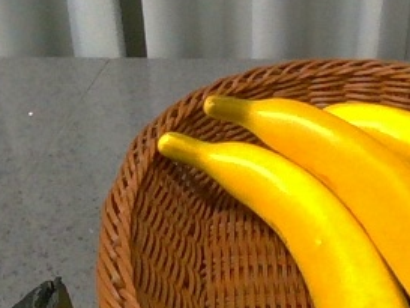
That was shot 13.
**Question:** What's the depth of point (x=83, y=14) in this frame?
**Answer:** 0.648 metres

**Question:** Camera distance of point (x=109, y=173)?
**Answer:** 0.438 metres

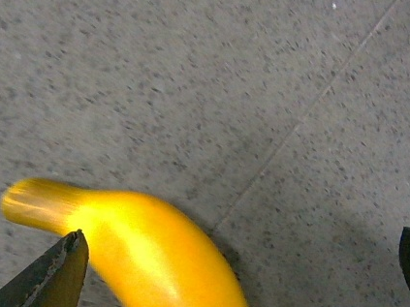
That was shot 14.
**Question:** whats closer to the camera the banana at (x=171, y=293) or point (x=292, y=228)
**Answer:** The banana at (x=171, y=293)

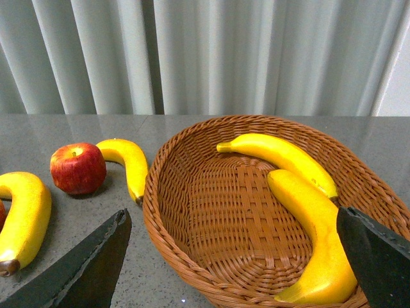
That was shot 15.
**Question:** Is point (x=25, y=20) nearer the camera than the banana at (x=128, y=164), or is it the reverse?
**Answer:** The banana at (x=128, y=164)

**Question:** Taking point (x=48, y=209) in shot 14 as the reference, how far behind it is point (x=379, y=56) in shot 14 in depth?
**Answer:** 0.081 metres

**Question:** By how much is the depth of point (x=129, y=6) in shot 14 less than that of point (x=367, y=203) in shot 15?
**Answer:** 0.096 metres

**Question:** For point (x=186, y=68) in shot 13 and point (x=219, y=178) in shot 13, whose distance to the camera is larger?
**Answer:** Point (x=186, y=68) in shot 13

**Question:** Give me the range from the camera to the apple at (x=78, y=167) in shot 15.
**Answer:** 0.334 metres

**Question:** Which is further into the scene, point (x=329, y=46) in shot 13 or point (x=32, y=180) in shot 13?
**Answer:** Point (x=329, y=46) in shot 13

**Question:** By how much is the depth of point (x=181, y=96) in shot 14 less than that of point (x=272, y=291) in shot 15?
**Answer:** 0.051 metres

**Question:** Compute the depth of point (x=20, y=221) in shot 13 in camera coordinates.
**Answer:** 0.390 metres

